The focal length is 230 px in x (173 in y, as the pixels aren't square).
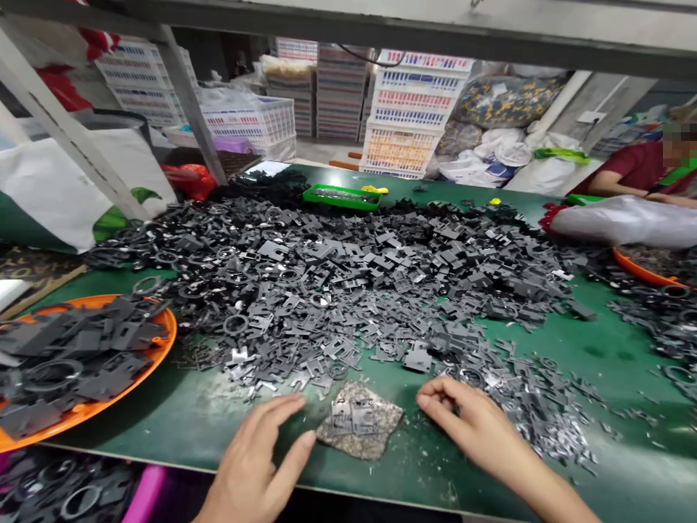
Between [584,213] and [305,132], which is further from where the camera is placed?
[305,132]

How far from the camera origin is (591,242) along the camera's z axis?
0.660m

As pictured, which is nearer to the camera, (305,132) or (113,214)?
(113,214)

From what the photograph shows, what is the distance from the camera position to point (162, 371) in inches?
12.90

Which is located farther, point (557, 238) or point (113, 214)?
point (557, 238)

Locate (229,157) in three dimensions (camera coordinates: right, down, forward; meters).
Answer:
(-0.553, -0.639, 1.043)

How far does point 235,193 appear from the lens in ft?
2.231

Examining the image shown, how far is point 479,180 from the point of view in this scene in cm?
209.5

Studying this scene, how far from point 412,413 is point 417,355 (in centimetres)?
9.2

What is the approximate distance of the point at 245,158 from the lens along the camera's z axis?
104.5 centimetres

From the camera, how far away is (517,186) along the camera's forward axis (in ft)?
6.472

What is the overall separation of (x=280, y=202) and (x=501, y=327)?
0.690m

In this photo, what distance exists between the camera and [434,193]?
95.1 centimetres

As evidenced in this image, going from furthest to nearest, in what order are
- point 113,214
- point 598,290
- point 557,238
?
point 557,238
point 598,290
point 113,214

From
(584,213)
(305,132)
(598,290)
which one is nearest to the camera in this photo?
(598,290)

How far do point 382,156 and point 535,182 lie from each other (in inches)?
49.93

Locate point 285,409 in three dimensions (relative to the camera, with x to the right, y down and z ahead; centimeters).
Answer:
(-6.5, 20.3, 24.5)

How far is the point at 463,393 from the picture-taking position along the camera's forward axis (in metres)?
0.260

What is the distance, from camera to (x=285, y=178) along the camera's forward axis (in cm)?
89.0

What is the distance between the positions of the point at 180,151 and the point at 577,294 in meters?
1.724

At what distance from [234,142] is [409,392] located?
2.667m

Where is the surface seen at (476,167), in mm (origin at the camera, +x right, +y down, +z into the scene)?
(1151, -1118, 2033)

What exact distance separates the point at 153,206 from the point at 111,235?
12.7cm
